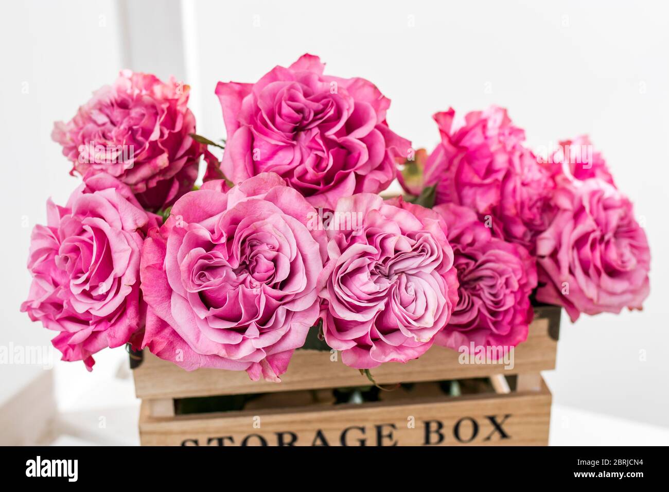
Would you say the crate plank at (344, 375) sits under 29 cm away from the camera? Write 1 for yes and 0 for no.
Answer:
0
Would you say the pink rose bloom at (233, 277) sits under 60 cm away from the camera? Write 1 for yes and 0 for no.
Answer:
1
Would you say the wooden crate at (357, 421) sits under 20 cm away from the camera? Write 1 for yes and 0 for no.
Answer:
0
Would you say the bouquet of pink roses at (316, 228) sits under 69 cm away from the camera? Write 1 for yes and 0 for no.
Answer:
1
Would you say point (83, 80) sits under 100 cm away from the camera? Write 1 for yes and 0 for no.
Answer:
1
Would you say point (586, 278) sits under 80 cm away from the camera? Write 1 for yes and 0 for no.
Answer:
1
